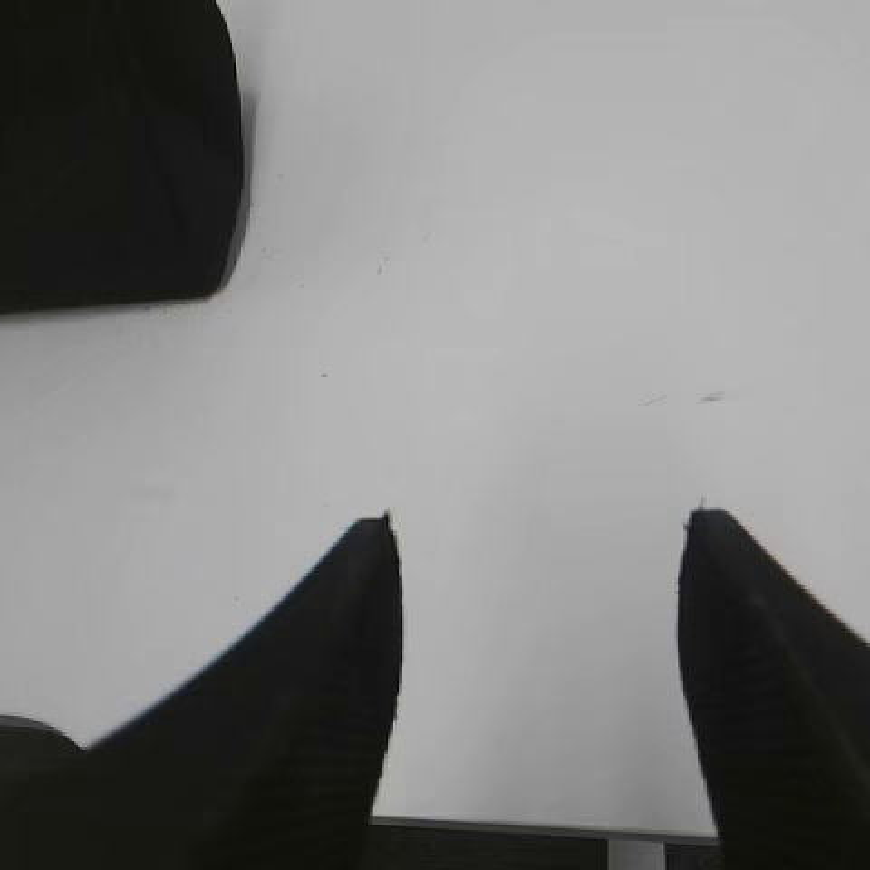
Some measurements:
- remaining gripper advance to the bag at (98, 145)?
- Approximately 0.252 m
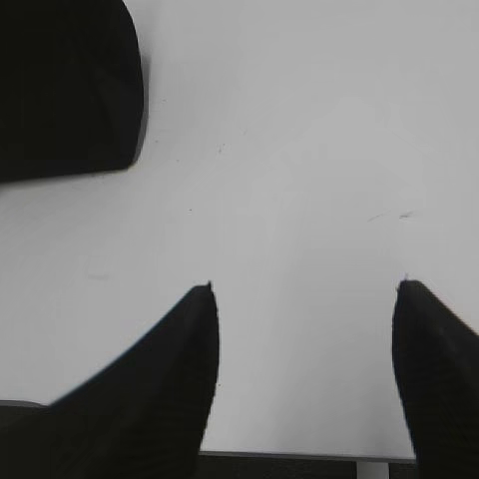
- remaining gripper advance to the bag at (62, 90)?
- Approximately 0.252 m
